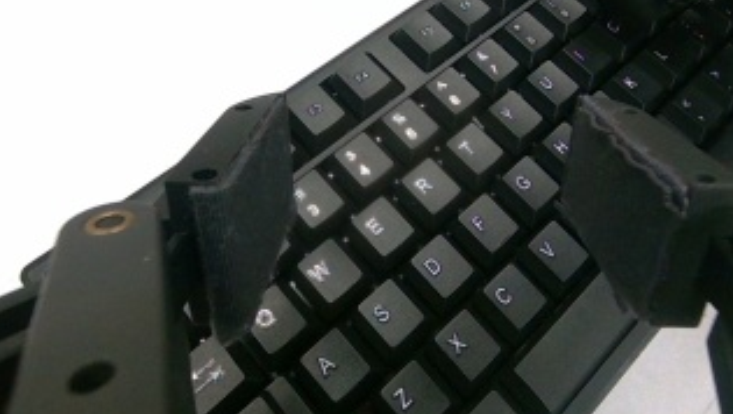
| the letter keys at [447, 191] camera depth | 14.5cm |
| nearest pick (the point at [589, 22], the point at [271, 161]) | the point at [271, 161] |
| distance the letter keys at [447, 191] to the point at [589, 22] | 9.0cm |
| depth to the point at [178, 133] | 17.2cm |
